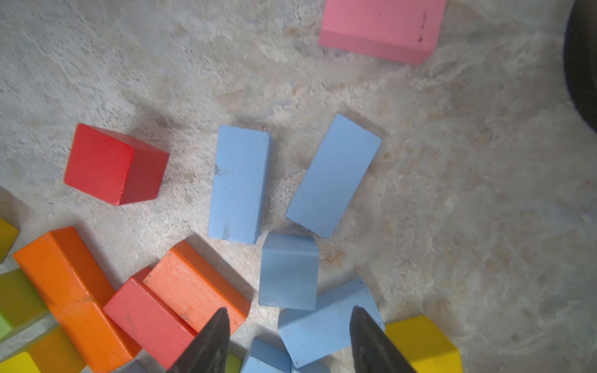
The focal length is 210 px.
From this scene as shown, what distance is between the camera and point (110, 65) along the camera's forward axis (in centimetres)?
13.2

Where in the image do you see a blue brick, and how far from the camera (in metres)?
[323, 325], 0.129 metres

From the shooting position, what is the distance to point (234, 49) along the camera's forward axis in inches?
5.09

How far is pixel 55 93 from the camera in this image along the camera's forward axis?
5.27 inches

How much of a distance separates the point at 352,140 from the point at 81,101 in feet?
0.56

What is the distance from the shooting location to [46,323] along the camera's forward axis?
148 mm

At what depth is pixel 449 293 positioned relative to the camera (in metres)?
0.14

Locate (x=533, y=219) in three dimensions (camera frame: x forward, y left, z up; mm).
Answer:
(136, -159, -14)

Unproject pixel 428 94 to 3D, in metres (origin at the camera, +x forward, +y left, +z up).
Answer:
(0.130, -0.086, 0.060)

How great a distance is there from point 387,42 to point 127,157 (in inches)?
5.84

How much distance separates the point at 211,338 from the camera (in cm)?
7.3

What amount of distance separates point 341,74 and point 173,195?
129mm

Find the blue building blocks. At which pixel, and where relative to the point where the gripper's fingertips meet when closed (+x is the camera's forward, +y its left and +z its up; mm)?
[239,183], offset (27, 30, 57)

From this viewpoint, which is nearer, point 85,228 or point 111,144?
point 111,144

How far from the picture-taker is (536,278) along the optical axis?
0.14 meters

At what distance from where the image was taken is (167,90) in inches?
5.22

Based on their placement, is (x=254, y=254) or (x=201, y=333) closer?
(x=201, y=333)

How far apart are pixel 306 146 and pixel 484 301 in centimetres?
15.5

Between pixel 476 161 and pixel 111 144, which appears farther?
pixel 476 161
